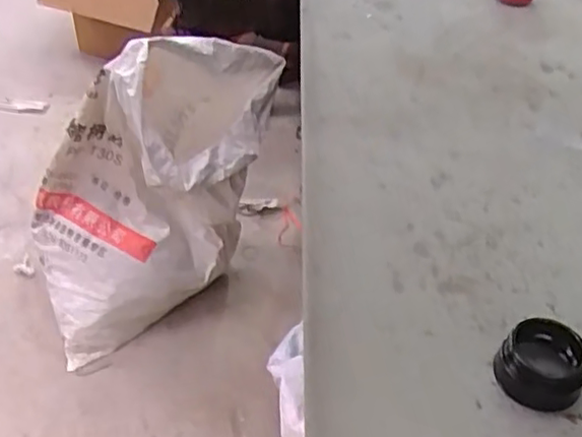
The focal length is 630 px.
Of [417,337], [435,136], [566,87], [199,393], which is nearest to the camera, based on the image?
[417,337]

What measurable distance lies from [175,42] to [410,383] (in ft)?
2.801

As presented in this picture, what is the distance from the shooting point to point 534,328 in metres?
0.458

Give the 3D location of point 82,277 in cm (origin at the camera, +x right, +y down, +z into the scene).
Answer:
(-42.8, 12.4, 133.5)

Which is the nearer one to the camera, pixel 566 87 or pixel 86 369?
pixel 566 87

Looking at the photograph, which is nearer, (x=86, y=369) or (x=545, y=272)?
(x=545, y=272)

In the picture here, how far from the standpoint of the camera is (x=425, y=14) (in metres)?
0.912

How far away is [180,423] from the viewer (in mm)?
1229

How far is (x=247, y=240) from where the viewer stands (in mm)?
1578

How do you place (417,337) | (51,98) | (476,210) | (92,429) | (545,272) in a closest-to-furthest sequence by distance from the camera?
1. (417,337)
2. (545,272)
3. (476,210)
4. (92,429)
5. (51,98)

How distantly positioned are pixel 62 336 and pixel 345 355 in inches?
39.01

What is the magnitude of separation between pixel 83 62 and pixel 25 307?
51.08 inches

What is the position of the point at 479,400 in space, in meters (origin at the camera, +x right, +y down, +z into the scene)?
(0.136, 0.132, 0.445)

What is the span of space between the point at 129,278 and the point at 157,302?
3.00 inches

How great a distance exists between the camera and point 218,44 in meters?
1.215

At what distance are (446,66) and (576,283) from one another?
35.1 cm

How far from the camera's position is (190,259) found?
4.458 feet

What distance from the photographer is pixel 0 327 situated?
1395 millimetres

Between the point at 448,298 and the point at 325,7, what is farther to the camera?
the point at 325,7

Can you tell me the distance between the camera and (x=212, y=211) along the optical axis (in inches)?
50.08

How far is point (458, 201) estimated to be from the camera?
61.9 cm

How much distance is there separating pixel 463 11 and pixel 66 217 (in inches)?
34.79

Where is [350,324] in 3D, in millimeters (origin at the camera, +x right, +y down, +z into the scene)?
(48, 84, 497)
